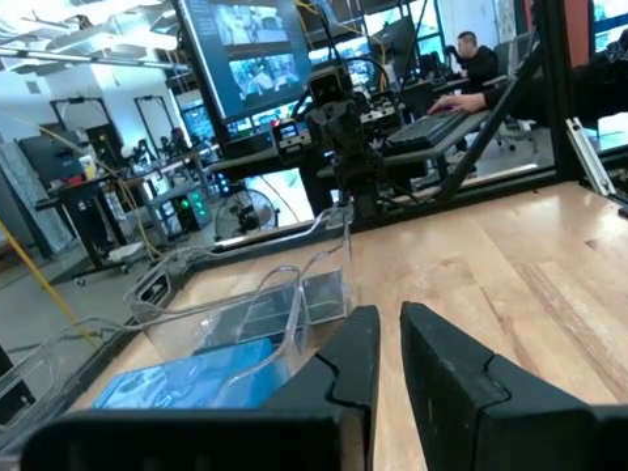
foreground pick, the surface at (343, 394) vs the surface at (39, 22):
The surface at (343, 394).
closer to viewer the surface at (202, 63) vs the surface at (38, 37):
The surface at (202, 63).
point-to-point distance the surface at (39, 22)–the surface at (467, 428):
5.61m.
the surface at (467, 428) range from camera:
0.06m.
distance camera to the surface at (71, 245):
4.90m.
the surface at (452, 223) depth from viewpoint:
0.69m.
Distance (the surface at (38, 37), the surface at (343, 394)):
5.64m.
